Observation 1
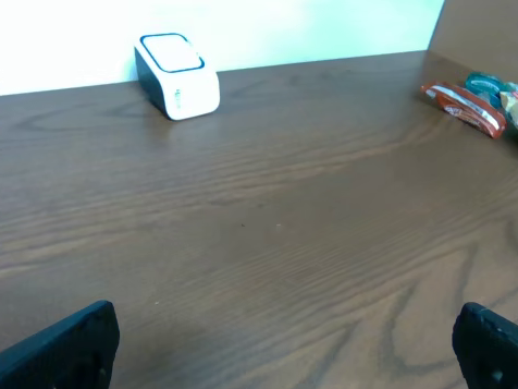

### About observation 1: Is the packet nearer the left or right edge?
Right

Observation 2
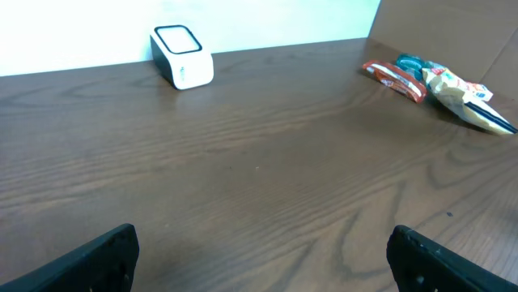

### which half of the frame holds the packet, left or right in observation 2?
Right

